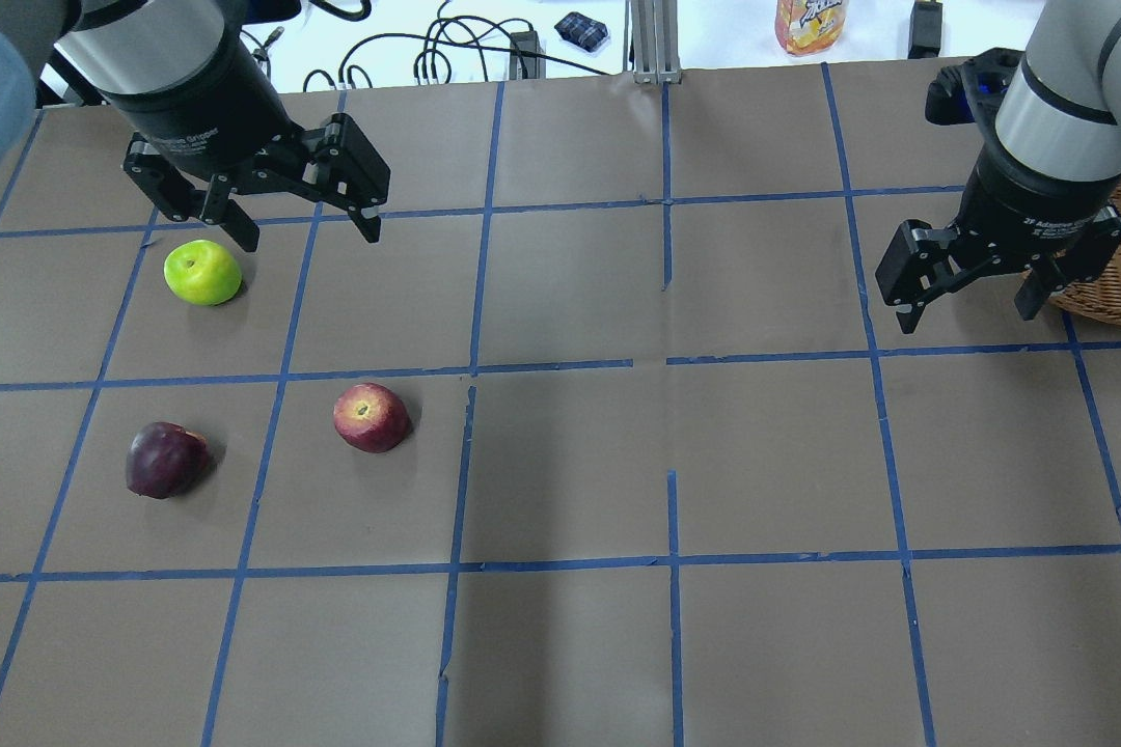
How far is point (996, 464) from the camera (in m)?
0.808
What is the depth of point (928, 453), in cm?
82.5
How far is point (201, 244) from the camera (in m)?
0.919
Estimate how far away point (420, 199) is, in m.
1.006
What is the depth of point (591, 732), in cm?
71.8
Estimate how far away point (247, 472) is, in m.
0.859
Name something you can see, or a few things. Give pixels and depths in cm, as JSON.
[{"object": "dark red apple", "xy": [163, 460], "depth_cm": 79.8}, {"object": "aluminium frame post", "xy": [653, 23], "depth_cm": 97.5}, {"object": "orange juice bottle", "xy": [800, 25], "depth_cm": 114.1}, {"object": "dark blue checked pouch", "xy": [585, 32], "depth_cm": 120.8}, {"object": "black power adapter", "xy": [924, 25], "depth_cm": 115.8}]
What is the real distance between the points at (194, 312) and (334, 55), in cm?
54.3
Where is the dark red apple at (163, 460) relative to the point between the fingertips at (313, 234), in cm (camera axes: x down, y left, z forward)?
19.8, 28.8, 26.1
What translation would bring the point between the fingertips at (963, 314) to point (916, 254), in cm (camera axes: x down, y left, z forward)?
-3.1, 6.9, -9.0
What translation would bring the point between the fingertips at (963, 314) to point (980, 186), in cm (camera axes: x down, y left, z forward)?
-6.6, 4.4, -12.5
